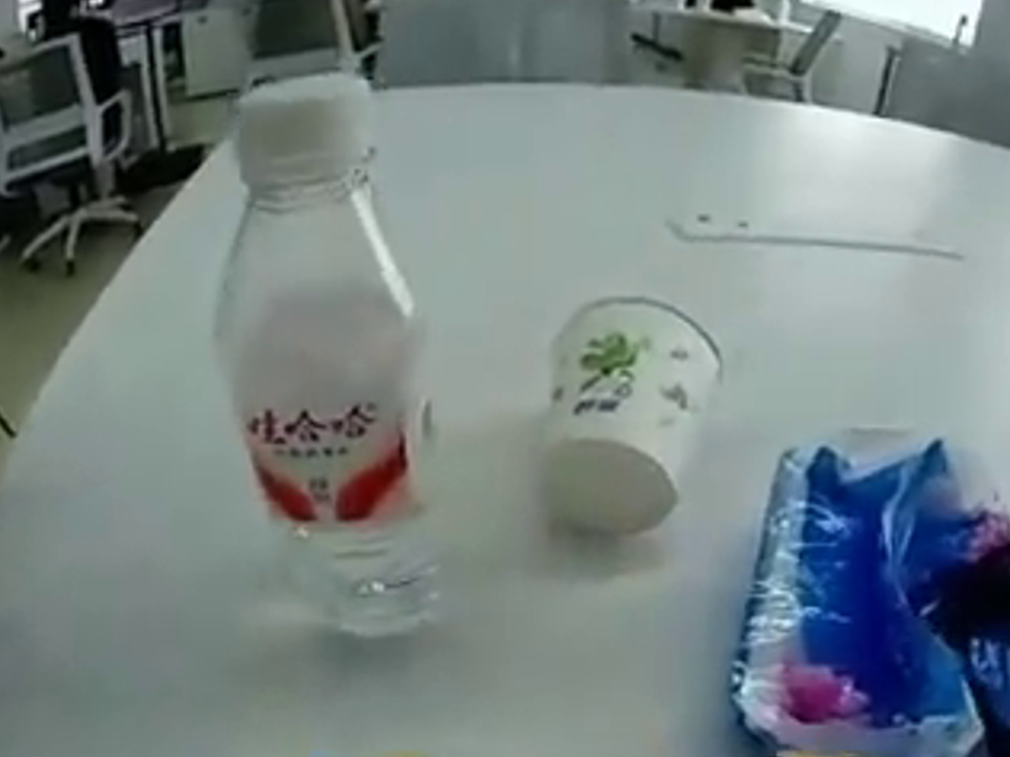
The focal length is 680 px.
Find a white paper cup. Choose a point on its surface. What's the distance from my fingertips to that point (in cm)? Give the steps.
Where the fingertips would meet: pixel (592, 731), depth ≈ 12.4 cm
White paper cup: pixel (637, 365), depth ≈ 25.6 cm
Ahead = object depth - fingertip depth = 25.6 - 12.4 = 13.2 cm
Right of the fingertips ≈ 1.5 cm
Down from the fingertips ≈ -9.1 cm
Total distance = √(ahead² + right² + down²) = √(13.2² + 1.5² + (-9.1)²) = 16.1 cm
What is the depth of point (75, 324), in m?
1.72
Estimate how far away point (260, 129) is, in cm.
11.6
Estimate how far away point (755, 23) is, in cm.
278.3
